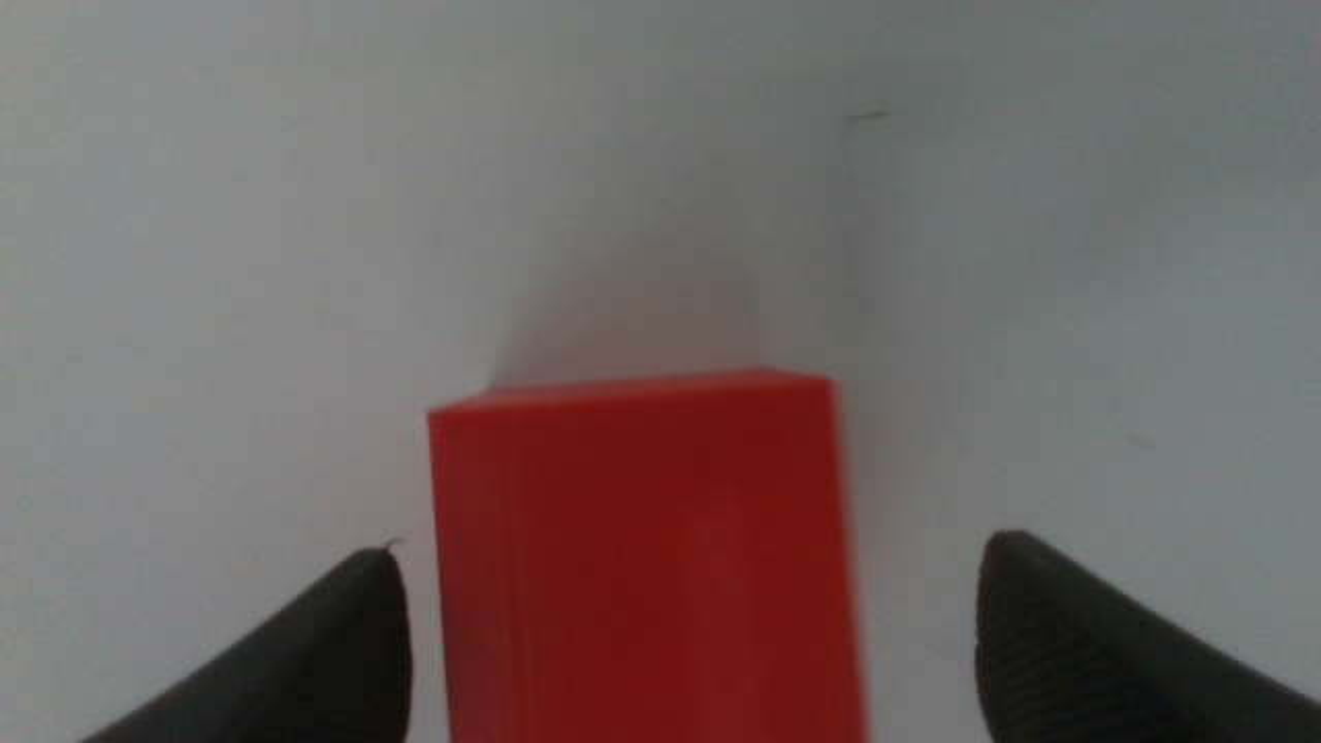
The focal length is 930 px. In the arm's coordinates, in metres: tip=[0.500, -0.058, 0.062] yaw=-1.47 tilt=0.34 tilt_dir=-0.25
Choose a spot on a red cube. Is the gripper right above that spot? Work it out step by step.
Red cube: pixel (642, 556)
Where the gripper would land: (675, 584)
Gap right in the picture ~ -0.005 m
Gap up in the picture ~ 0.003 m
Picture right, in the arm's axes = (cos(yaw), sin(yaw)) = (cos(-1.47), sin(-1.47)) = (0.101, -0.995)
Picture up, in the arm's axes = (-sin(yaw), cos(yaw)) = (0.995, 0.101)
Move = gap right * picture right + gap up * picture up = -0.005 * (0.101, -0.995) + 0.003 * (0.995, 0.101) = (0.002, 0.005) m
Target = tip + move = (0.500, -0.058) + (0.002, 0.005) = (0.502, -0.053) m
Distance to move = sqrt(0.002**2 + 0.005**2) = 0.005 m
Lined up (within 0.02 m)? 0.005 < 0.02, so yes
